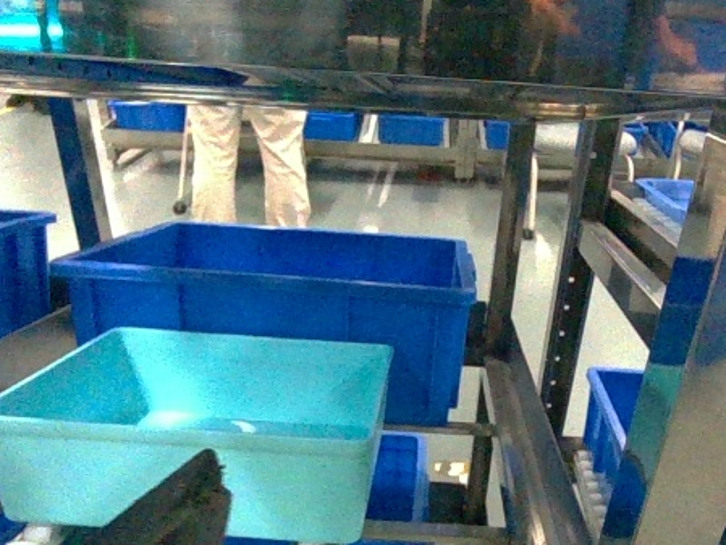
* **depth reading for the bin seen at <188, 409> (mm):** 760
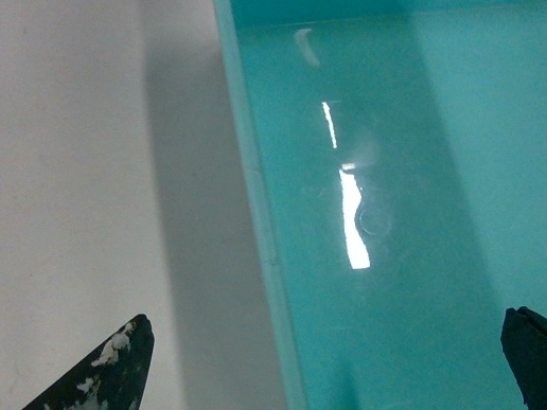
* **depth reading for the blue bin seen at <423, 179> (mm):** 206
